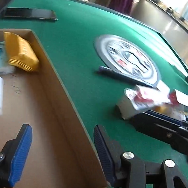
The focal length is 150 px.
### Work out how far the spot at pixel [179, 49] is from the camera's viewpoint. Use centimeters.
133.8 centimeters

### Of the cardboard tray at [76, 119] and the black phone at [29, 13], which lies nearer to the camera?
the cardboard tray

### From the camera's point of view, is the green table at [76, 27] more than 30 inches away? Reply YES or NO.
NO

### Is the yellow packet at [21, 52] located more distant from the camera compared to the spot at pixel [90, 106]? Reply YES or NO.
NO

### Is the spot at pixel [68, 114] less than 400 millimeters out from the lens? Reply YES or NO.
YES

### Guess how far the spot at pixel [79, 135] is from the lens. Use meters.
0.171 meters

